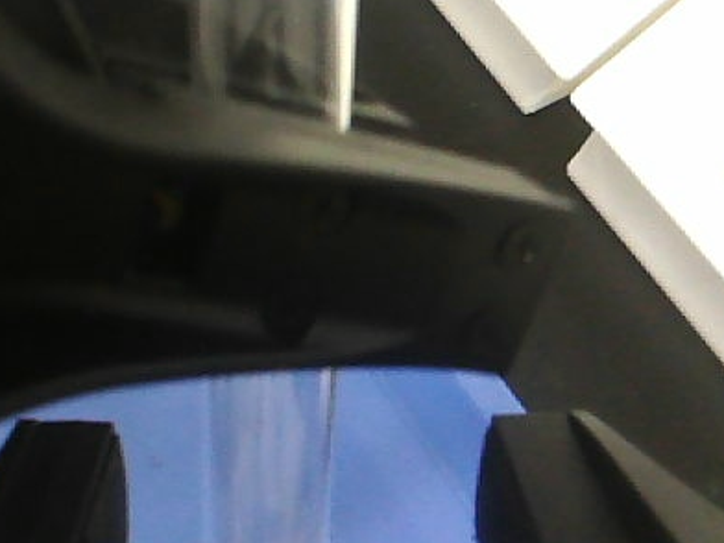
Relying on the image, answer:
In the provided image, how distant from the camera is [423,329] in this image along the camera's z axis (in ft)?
0.332

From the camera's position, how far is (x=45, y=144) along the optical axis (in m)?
0.069

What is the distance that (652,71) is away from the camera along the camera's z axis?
1.216 feet

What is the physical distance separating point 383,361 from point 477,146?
324mm

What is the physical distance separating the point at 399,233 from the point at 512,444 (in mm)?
29

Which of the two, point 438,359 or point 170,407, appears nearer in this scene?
point 438,359

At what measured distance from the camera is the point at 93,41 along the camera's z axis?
0.316ft

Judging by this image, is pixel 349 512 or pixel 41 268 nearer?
pixel 41 268

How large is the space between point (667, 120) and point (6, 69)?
368 mm

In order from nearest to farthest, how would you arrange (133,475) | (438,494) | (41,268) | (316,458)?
(41,268) → (316,458) → (133,475) → (438,494)

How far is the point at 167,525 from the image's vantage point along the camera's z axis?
0.306 metres

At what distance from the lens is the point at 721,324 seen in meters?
0.352

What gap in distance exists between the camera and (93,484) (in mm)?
93

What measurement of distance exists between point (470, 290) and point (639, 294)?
1.031ft

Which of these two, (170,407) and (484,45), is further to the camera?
(484,45)

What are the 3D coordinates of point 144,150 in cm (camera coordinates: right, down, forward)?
(-1.8, -1.0, 7.4)

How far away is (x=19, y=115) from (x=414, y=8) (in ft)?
1.282

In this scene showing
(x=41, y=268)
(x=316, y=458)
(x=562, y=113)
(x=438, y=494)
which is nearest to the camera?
(x=41, y=268)

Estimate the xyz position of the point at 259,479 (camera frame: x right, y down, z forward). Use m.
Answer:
(-0.015, 0.030, 0.134)

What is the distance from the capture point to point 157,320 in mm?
84

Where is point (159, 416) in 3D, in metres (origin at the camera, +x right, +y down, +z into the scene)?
(-0.072, 0.052, 0.323)

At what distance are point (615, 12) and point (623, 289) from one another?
116 mm

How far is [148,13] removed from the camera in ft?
0.371
